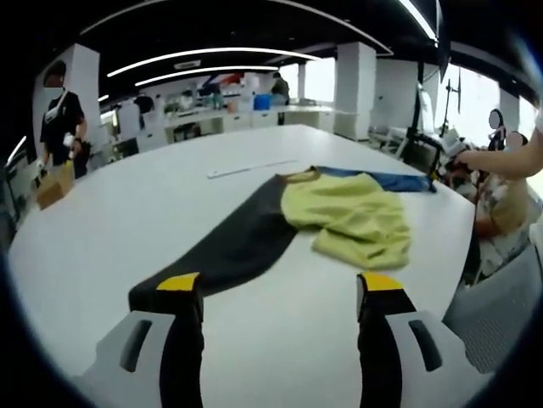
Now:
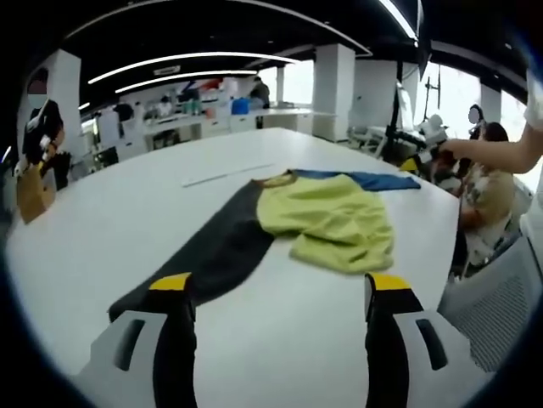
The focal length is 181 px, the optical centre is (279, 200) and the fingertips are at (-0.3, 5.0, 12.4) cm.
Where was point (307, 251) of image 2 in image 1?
[329, 245]
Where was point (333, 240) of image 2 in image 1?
[354, 236]
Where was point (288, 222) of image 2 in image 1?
[311, 216]
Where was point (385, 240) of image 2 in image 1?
[403, 239]
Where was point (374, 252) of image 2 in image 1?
[392, 250]
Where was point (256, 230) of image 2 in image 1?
[280, 223]
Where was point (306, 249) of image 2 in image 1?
[328, 243]
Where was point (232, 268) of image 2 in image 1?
[253, 258]
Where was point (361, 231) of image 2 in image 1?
[381, 229]
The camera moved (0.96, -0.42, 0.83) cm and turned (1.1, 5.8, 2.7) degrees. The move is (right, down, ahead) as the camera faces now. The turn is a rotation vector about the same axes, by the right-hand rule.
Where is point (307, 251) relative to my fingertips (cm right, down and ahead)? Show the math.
Same point in image 1: (329, 245)
Lens distortion: small
Corrected for the turn = (329, 245) rotated by (-1.1, -5.8, -2.7) degrees = (312, 246)
Parallax in x = 312 − 307 = 5 px, too small to triangulate
Depth by eye ≈ 25.5 cm
Right of the camera ≈ 4.2 cm
Down from the camera ≈ 7.5 cm
Offset = (right, down, depth) − fingertips = (4.2, 7.5, 25.5) − (-0.3, 5.0, 12.4) = (4.5, 2.5, 13.1) cm
Is that point where the fingertips would close? no
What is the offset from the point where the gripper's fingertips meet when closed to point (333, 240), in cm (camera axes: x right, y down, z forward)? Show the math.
Same point in image 1: (354, 236)
Lens distortion: small
Corrected for the turn = (354, 236) rotated by (-1.1, -5.8, -2.7) degrees = (335, 235)
Parallax in y = 235 − 240 = -5 px, too small to triangulate
Depth by eye ≈ 26.3 cm
Right of the camera ≈ 8.4 cm
Down from the camera ≈ 6.1 cm
Offset = (right, down, depth) − fingertips = (8.4, 6.1, 26.3) − (-0.3, 5.0, 12.4) = (8.7, 1.1, 13.9) cm
Is that point where the fingertips would close? no
